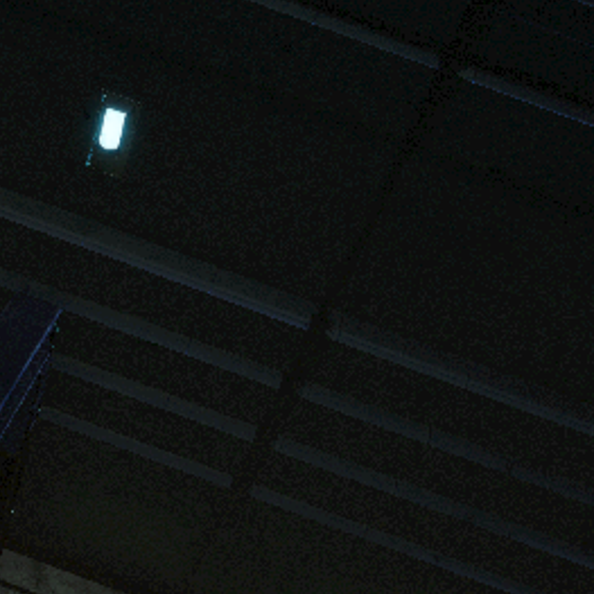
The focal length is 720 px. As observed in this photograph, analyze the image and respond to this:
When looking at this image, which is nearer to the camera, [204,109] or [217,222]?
[204,109]

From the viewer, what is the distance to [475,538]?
32.1 feet

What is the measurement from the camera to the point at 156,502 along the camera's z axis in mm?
10405

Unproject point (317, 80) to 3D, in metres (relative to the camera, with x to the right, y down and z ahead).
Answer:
(0.18, -2.00, 6.45)

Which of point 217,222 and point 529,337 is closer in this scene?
point 217,222

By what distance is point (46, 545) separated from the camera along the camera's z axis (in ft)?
37.0

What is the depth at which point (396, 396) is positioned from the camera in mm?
8563

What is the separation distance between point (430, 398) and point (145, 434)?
3546 millimetres

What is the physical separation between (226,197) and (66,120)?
1.85 m

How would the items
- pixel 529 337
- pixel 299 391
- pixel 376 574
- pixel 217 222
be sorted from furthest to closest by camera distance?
pixel 376 574 > pixel 299 391 > pixel 529 337 > pixel 217 222

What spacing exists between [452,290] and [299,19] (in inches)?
132

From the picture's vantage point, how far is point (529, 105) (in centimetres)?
645

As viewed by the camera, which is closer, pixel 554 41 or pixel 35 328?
pixel 554 41

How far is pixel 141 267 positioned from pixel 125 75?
2144mm

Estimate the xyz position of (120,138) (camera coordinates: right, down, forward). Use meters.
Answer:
(-1.82, -1.63, 7.13)

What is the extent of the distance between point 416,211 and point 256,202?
1.63 metres

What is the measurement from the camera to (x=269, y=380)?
867 cm

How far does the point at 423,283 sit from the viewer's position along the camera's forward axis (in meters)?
7.90

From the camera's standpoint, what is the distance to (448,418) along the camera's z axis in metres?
8.68

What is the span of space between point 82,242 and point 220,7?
3.08 m

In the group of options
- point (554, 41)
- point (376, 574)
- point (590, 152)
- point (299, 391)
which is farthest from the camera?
point (376, 574)

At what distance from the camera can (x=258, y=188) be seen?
7.39 meters

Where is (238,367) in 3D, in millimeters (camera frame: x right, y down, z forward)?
(-719, 772, 8619)
